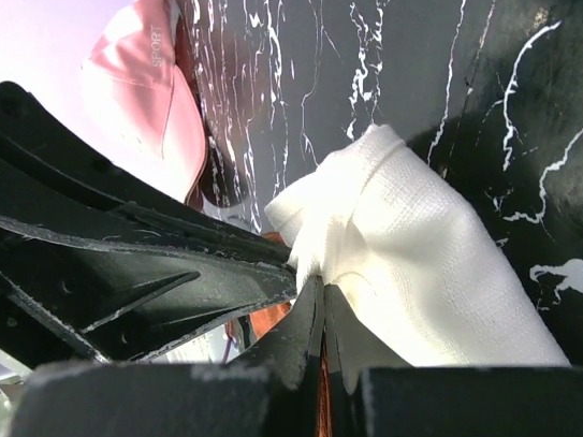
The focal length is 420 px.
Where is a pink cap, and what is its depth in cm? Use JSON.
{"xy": [139, 96], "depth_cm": 48.0}
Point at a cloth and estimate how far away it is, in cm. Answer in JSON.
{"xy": [373, 223], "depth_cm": 12.5}
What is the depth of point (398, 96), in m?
0.160
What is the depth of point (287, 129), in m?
0.266
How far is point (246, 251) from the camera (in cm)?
14.6
